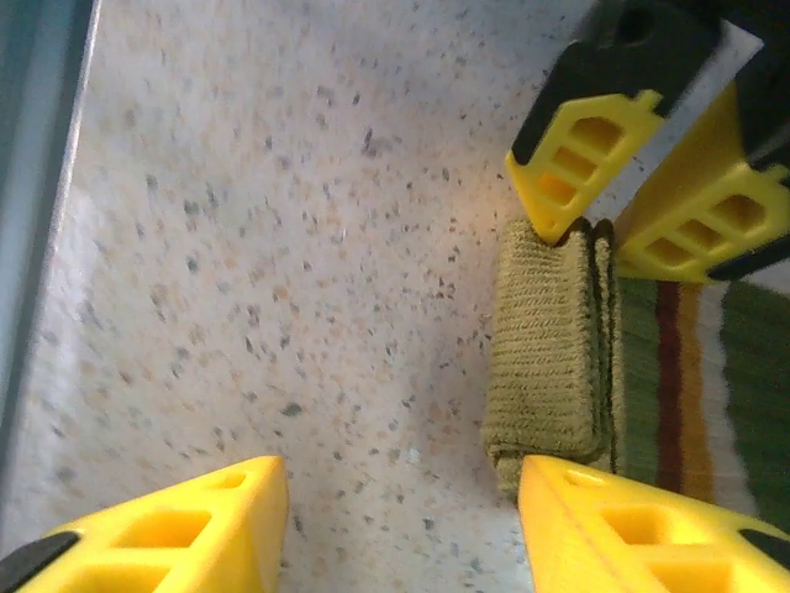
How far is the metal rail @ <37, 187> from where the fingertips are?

12.0 centimeters

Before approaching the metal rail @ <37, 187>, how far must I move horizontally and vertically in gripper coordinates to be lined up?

9.6 centimeters left, then 4.4 centimeters up

